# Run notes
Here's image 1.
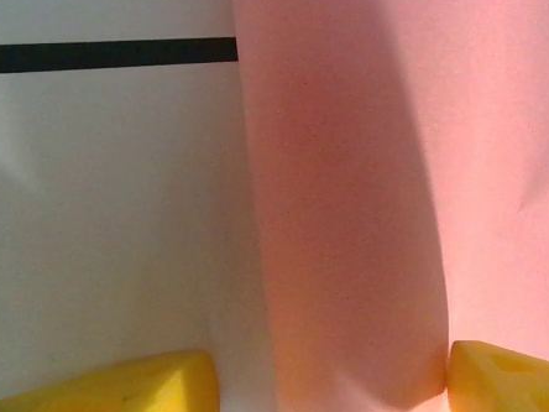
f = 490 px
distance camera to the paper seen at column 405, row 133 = 0.093m.
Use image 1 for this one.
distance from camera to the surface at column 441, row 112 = 0.094m.
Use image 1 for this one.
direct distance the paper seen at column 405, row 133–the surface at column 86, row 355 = 0.069m.
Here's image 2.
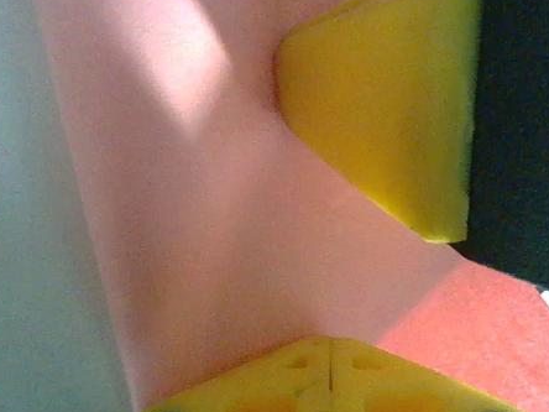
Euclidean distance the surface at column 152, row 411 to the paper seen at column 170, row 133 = 0.040m.
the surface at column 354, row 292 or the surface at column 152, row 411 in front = The surface at column 152, row 411.
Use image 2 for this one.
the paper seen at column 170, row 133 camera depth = 0.076m.
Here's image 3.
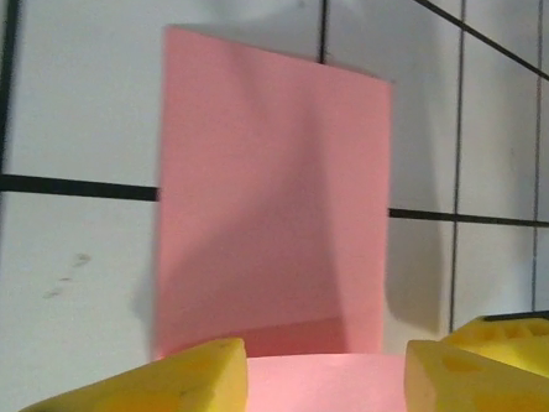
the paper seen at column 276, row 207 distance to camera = 0.167m.
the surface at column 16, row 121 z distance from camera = 0.118m.
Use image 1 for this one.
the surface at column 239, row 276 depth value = 0.091m.
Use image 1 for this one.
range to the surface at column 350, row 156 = 0.090m.
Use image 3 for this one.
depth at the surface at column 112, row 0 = 0.131m.
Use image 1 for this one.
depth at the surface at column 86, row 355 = 0.085m.
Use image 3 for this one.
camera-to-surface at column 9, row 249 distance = 0.118m.
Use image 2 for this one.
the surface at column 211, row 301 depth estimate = 0.083m.
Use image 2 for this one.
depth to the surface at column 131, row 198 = 0.074m.
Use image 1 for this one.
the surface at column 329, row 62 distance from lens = 0.085m.
